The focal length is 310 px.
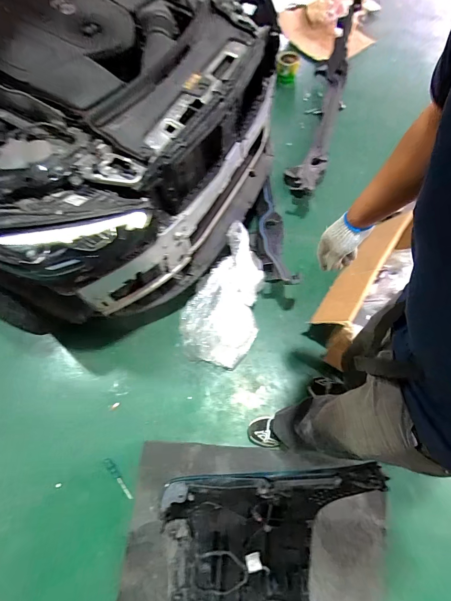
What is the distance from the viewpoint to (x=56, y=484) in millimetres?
1235

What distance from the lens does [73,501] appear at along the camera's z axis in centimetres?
120.1

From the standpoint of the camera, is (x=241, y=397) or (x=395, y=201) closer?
(x=395, y=201)

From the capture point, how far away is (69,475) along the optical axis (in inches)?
49.28

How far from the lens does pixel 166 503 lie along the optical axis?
2.744 feet

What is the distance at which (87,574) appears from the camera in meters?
1.132

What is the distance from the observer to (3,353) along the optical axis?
138.1 cm

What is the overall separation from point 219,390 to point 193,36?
4.635 ft

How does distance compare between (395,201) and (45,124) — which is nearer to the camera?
(395,201)

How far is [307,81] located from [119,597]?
9.036 ft

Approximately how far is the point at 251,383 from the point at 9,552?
3.594ft

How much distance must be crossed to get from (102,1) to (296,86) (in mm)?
1281

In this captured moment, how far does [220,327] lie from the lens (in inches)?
53.97

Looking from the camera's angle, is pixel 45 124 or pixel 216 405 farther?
pixel 216 405

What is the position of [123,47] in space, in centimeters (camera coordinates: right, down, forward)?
(-37.7, -93.2, 113.9)

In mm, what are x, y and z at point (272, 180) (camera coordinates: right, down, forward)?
(270, -690, 1778)

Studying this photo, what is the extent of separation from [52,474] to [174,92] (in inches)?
59.95

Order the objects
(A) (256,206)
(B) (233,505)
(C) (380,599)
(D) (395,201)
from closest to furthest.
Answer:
(D) (395,201) → (B) (233,505) → (C) (380,599) → (A) (256,206)

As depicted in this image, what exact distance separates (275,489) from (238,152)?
3.971 feet

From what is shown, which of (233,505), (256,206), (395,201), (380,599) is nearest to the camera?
(395,201)

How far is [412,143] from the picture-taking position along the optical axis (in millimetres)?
481

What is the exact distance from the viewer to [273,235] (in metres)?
1.572

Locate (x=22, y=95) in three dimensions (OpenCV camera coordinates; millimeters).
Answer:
(-636, -643, 972)
